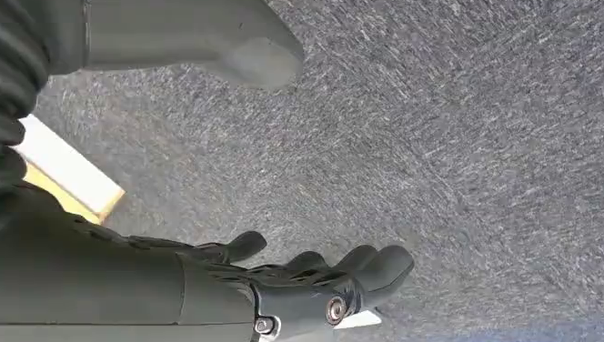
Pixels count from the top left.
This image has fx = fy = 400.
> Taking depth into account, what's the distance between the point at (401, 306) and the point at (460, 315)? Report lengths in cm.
Estimated: 16.2cm.
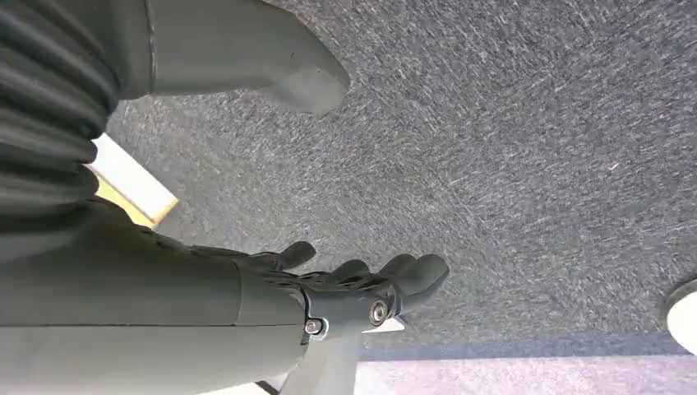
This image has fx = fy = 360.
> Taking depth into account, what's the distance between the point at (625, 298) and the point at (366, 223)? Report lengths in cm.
Estimated: 61.9cm.
